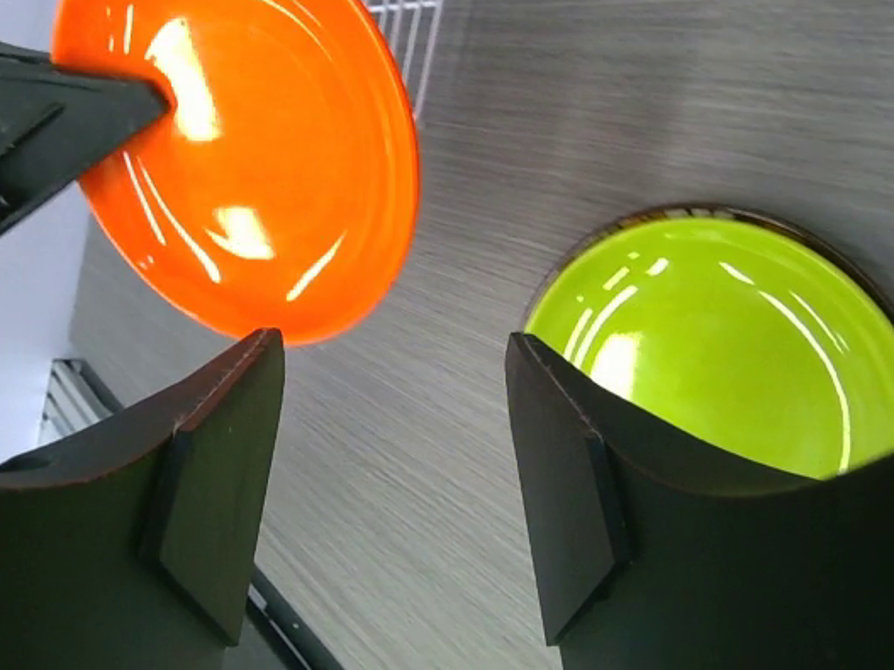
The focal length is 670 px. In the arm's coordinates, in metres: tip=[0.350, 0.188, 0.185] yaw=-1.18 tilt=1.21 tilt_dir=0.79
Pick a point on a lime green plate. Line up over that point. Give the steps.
Lime green plate: at (713, 321)
Going straight down, the gripper lands at: (685, 355)
Gap right in the image: about 0.012 m
Gap up in the image: about 0.013 m
Image right, in the arm's axes = (cos(yaw), sin(yaw)) = (cos(-1.18), sin(-1.18)) = (0.381, -0.925)
Image up, in the arm's axes = (-sin(yaw), cos(yaw)) = (0.925, 0.381)
Move = gap right * image right + gap up * image up = 0.012 * (0.381, -0.925) + 0.013 * (0.925, 0.381) = (0.017, -0.006) m
Goal = tip + move = (0.350, 0.188) + (0.017, -0.006) = (0.367, 0.182) m
Length of the move = sqrt(0.017^2 + (-0.006)^2) = 0.018 m
Lined up already (within 0.02 m)? 0.018 < 0.02, so yes
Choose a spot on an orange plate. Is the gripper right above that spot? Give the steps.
Orange plate: at (260, 204)
Going straight down, the gripper lands at: (685, 355)
Gap right in the image: about -0.095 m
Gap up in the image: about 0.053 m
Image right, in the arm's axes = (cos(yaw), sin(yaw)) = (cos(-1.18), sin(-1.18)) = (0.381, -0.925)
Image up, in the arm's axes = (-sin(yaw), cos(yaw)) = (0.925, 0.381)
Move = gap right * image right + gap up * image up = -0.095 * (0.381, -0.925) + 0.053 * (0.925, 0.381) = (0.013, 0.108) m
Goal = tip + move = (0.350, 0.188) + (0.013, 0.108) = (0.363, 0.296) m
Length of the move = sqrt(0.013^2 + 0.108^2) = 0.109 m
Lined up (within 0.02 m)? 0.109 >= 0.02, so no
